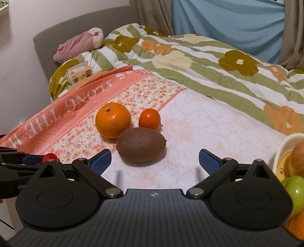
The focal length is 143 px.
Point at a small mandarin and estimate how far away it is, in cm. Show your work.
Pixel: (149, 119)
Edge pixels: (139, 116), (160, 120)
Size in pixels = √((160 - 139)² + (120 - 116)²) = 21 px
Actual size ≈ 3.2 cm
Distance = focal length · actual size / size in pixels = 143 · 3.2 / 21 = 21.8 cm
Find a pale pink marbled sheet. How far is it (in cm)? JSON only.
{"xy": [209, 129], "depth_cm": 21.8}
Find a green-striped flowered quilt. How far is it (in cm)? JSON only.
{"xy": [199, 63], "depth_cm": 75.4}
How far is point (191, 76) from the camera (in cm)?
67.8
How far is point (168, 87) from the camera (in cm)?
31.0
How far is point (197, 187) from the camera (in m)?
0.061
